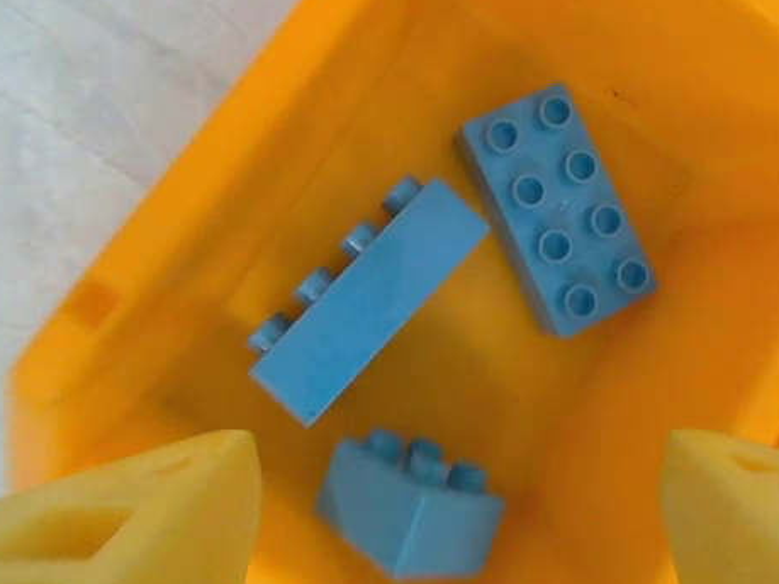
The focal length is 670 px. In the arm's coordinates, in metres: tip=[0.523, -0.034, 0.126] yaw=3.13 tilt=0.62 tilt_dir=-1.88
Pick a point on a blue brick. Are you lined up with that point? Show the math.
Blue brick: at (557, 213)
Going straight down, the gripper lands at: (388, 386)
Offset right in the picture: about 0.043 m
Offset up in the picture: about 0.047 m
Picture right, in the arm's axes = (cos(yaw), sin(yaw)) = (cos(3.13), sin(3.13)) = (-1.000, 0.012)
Picture up, in the arm's axes = (-sin(yaw), cos(yaw)) = (-0.012, -1.000)
Move = offset right * picture right + offset up * picture up = 0.043 * (-1.000, 0.012) + 0.047 * (-0.012, -1.000) = (-0.044, -0.046) m
New position = tip + move = (0.523, -0.034) + (-0.044, -0.046) = (0.479, -0.080) m
Length of the move = sqrt((-0.044)^2 + (-0.046)^2) = 0.064 m
Lined up (within 0.02 m)? 0.064 >= 0.02, so no
